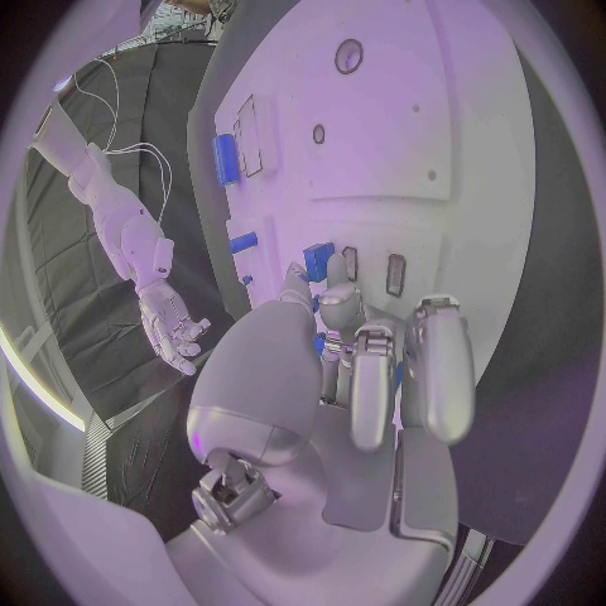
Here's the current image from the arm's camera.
the spot at pixel (x=352, y=121) z distance from camera: 8.3 cm.
the spot at pixel (x=390, y=304) z distance from camera: 11.5 cm.
the spot at pixel (x=408, y=153) z distance from camera: 7.0 cm.
